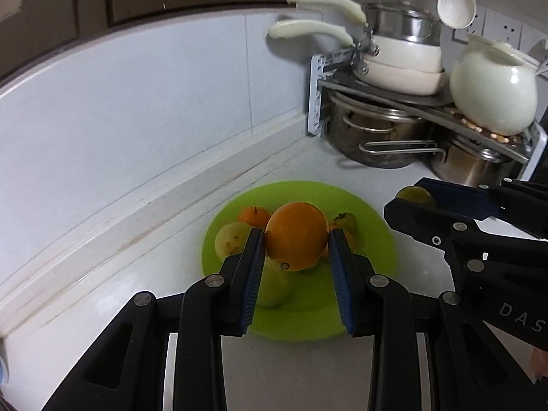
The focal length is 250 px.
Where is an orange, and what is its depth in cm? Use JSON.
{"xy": [295, 237], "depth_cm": 11.1}
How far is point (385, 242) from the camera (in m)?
0.27
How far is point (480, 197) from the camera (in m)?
0.12
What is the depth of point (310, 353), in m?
0.19
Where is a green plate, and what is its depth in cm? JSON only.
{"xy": [309, 315], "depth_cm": 20.9}
